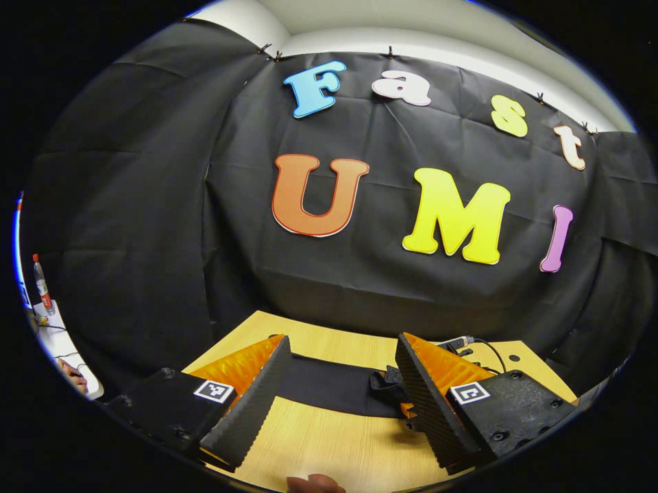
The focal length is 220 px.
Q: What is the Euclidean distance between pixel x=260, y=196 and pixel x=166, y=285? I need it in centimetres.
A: approx. 53 cm
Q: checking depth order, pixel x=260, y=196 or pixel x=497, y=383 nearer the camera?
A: pixel x=497, y=383
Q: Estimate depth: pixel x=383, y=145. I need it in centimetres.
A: approx. 66 cm
